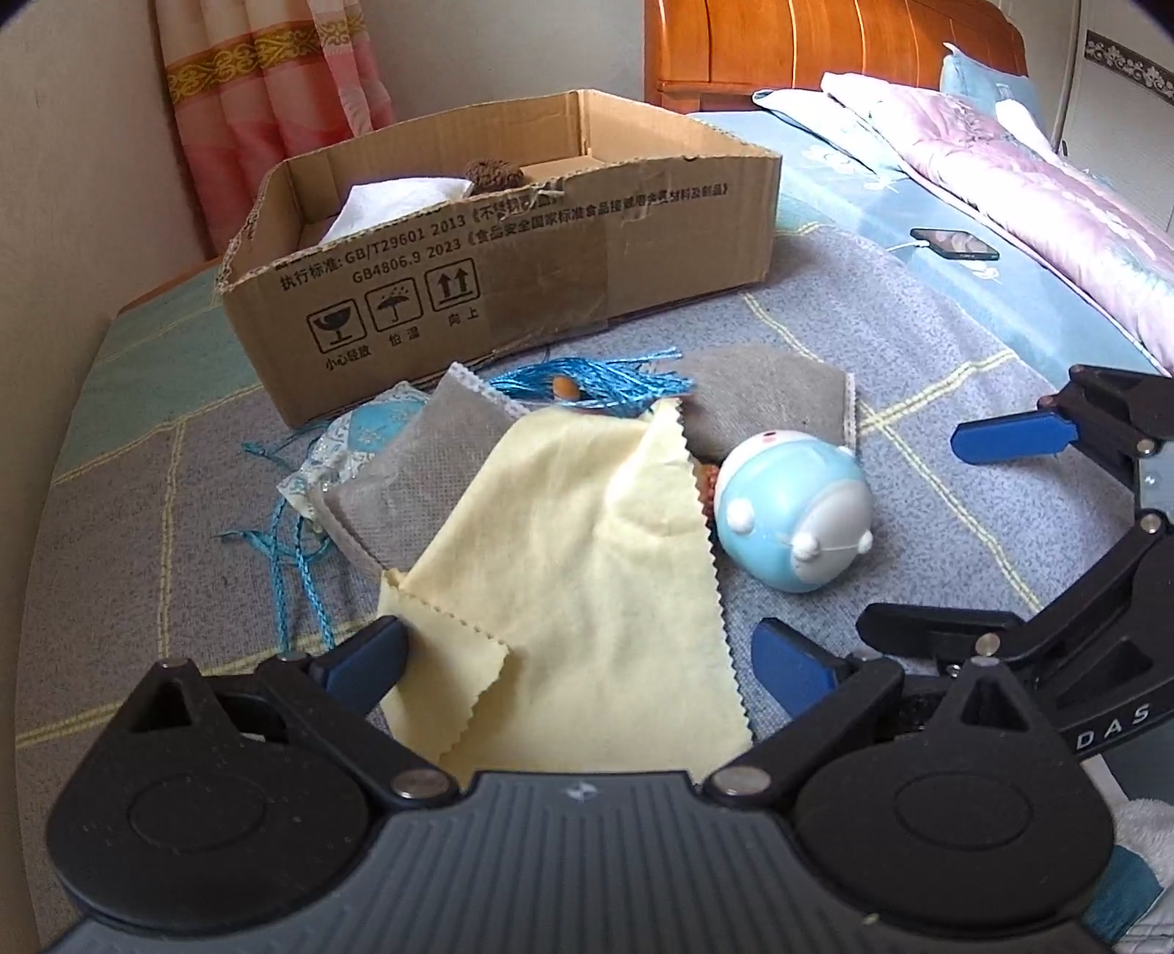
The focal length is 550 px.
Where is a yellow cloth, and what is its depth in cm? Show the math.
Location: (580, 558)
Endpoints: (378, 606), (717, 589)
Size in the image = √((717 − 378)² + (606 − 589)²) = 339 px
Real size ≈ 9.7 cm
Distance = focal length × real size ÷ size in the image = 550 × 9.7 ÷ 339 = 15.7 cm
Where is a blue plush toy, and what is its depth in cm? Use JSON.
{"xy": [797, 511], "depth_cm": 13.3}
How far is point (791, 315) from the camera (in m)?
0.259
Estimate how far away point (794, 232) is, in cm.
31.6
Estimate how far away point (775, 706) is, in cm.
13.9
